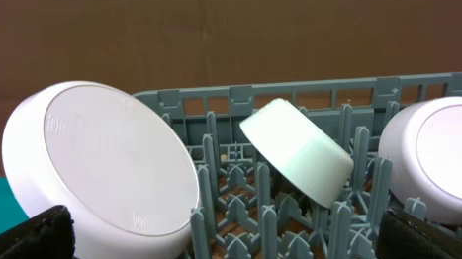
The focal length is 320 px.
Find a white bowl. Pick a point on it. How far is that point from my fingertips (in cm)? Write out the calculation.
Where the fingertips would meet: at (223, 224), depth ≈ 9.5 cm
White bowl: at (96, 157), depth ≈ 24.6 cm
Ahead = object depth - fingertip depth = 24.6 - 9.5 = 15.1 cm
Right of the fingertips ≈ -9.8 cm
Down from the fingertips ≈ 0.5 cm
Straight-line distance = √(ahead² + right² + down²) = √(15.1² + (-9.8)² + 0.5²) = 18.0 cm
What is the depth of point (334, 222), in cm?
23.3
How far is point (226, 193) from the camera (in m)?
0.38
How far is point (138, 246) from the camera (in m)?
0.22
